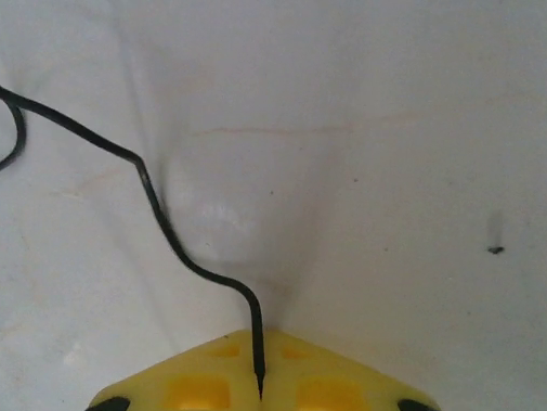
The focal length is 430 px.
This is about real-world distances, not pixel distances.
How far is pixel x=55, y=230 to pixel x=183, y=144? approx. 0.05 m
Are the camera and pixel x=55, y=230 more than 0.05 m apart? yes
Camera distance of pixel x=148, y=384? approx. 0.07 m
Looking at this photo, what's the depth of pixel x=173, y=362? approx. 0.07 m
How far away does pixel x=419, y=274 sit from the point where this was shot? approx. 0.08 m
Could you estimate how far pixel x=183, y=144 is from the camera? approx. 0.08 m
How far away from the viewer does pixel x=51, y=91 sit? approx. 0.09 m
